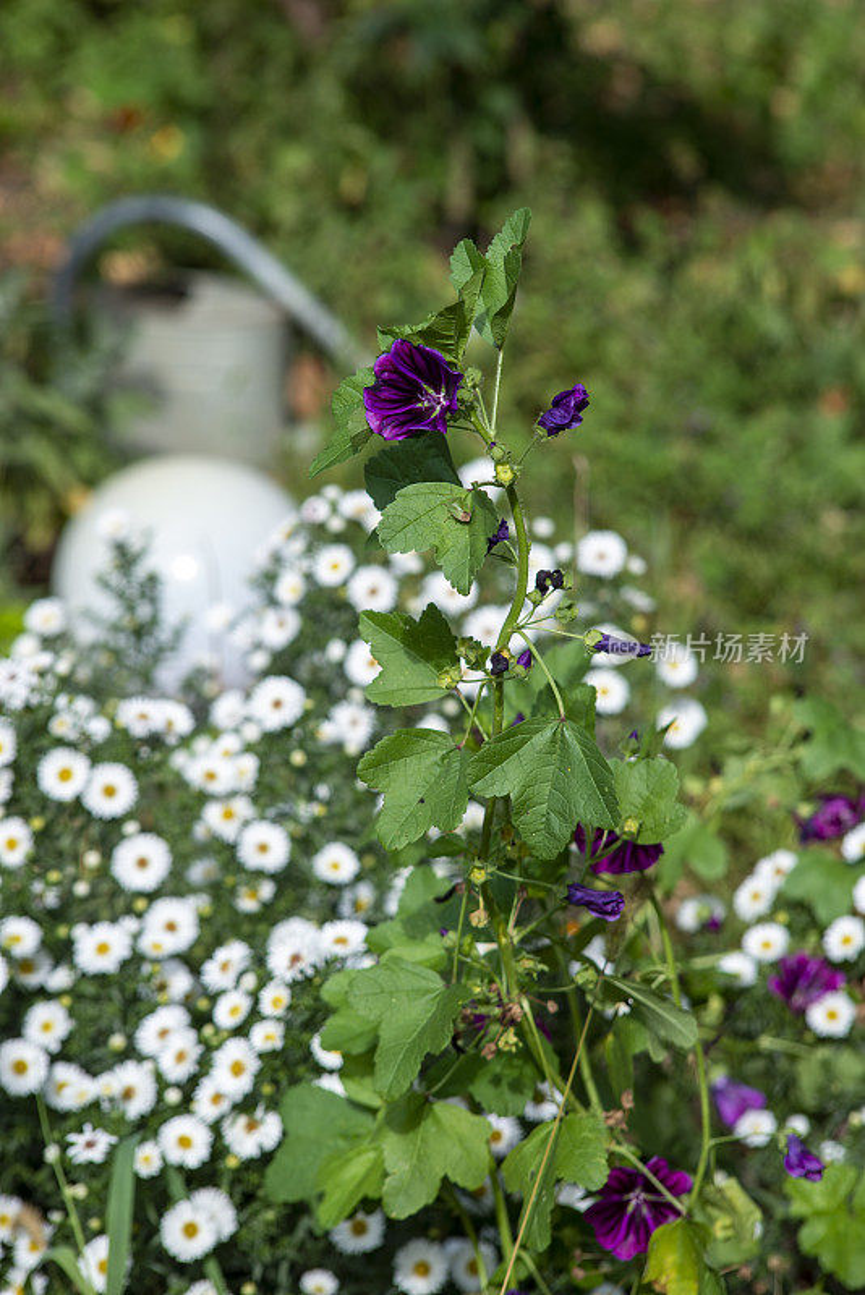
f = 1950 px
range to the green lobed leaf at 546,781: 0.92 m
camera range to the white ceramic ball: 1.77 m
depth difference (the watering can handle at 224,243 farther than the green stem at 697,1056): 1.10 m
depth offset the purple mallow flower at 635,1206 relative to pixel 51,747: -0.26 m
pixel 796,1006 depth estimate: 1.28 m
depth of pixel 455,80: 2.50 m
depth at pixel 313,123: 2.57 m
